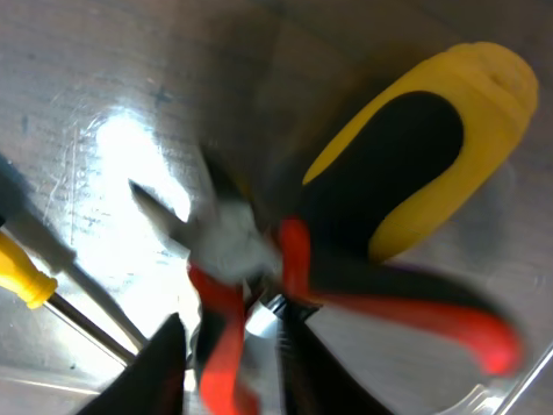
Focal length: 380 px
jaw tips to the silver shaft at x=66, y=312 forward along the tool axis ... 2.5 centimetres
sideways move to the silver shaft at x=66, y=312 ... 5.4 centimetres left
